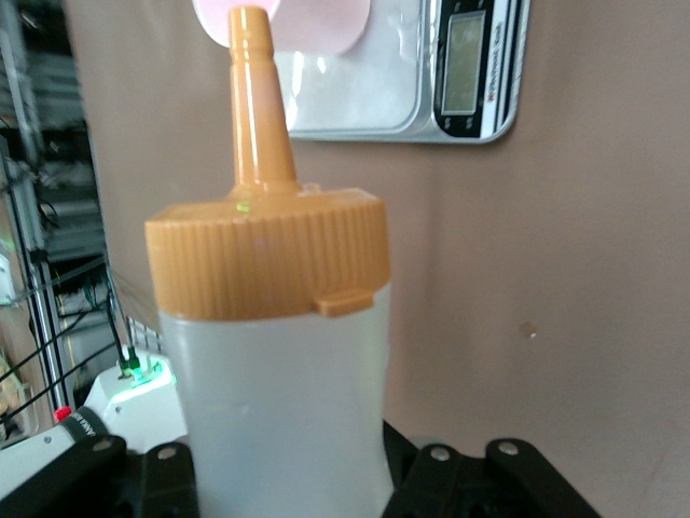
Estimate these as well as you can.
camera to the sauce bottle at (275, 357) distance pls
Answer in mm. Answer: 87
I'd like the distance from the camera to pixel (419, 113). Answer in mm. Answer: 263
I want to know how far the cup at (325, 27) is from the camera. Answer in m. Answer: 0.242
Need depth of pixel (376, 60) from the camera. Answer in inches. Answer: 10.6
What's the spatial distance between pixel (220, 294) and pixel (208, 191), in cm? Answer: 42.7
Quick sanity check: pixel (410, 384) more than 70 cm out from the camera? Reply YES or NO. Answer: NO
